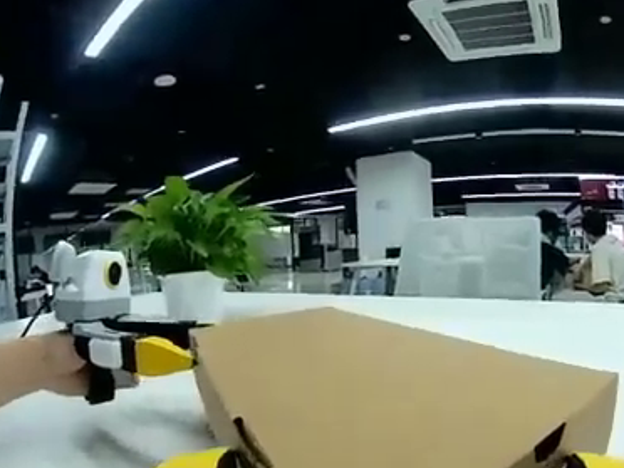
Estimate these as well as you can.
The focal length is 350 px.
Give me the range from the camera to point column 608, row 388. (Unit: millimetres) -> Approx. 93 millimetres
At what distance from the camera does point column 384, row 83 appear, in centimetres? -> Approx. 328 centimetres
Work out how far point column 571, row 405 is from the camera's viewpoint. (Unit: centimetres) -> Approx. 9 centimetres
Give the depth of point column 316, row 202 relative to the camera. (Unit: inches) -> Approx. 219 inches
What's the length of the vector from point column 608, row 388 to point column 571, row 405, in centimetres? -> Approx. 3 centimetres
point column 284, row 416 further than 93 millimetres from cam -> Yes
